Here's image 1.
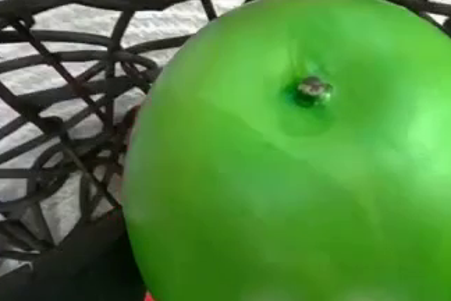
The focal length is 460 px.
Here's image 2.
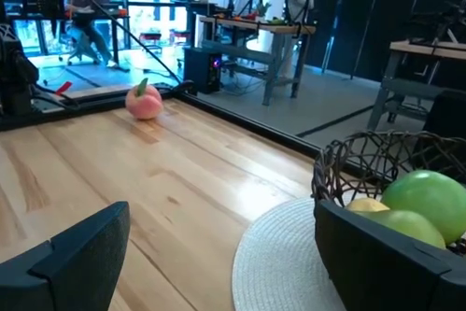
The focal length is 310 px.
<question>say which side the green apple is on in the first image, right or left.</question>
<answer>right</answer>
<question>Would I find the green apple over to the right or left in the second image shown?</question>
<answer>right</answer>
